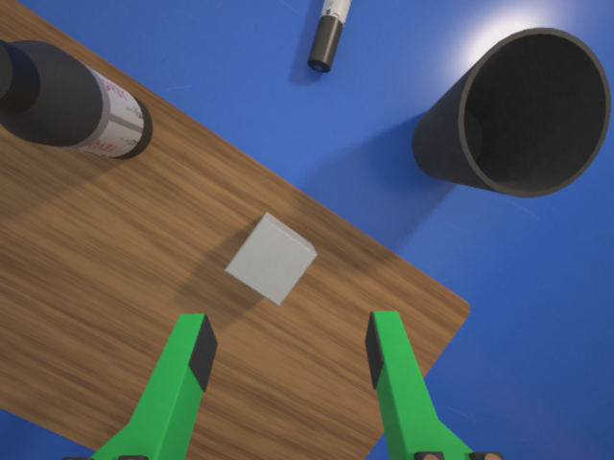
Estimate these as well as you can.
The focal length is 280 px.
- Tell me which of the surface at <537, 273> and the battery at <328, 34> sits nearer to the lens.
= battery at <328, 34>
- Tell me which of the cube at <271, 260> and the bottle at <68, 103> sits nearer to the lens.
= bottle
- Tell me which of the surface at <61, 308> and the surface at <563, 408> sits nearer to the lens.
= surface at <61, 308>
